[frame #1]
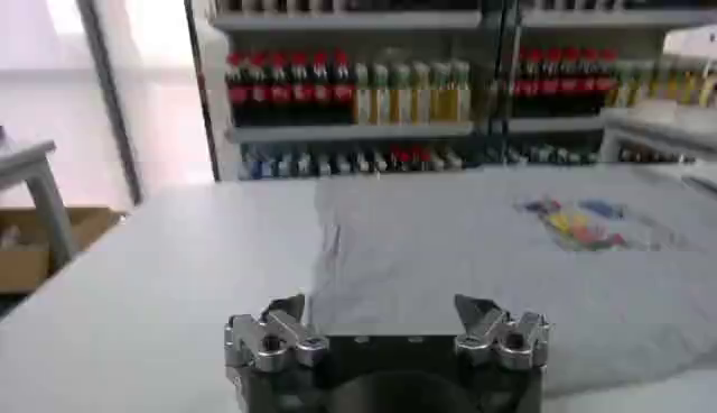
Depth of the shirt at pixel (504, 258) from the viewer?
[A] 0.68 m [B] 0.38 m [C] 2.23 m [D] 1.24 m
B
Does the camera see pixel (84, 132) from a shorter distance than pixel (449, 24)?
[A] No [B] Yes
A
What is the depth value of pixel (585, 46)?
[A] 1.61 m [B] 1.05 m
A
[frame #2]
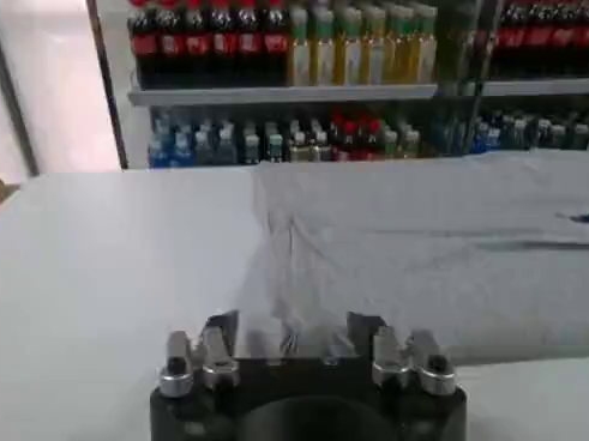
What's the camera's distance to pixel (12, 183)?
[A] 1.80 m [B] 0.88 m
A
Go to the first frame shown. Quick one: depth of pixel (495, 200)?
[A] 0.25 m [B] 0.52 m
B
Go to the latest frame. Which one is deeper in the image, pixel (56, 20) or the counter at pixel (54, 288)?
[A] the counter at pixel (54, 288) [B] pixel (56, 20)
B
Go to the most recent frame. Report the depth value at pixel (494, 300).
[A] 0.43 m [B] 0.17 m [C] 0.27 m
C
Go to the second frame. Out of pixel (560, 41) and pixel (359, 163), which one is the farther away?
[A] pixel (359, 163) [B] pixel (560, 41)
B
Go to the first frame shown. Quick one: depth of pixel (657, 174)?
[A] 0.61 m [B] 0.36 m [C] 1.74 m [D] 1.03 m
A
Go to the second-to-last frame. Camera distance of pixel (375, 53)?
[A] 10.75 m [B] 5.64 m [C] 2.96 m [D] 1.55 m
D
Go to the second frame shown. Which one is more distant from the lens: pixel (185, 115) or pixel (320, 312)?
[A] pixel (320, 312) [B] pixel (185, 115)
B
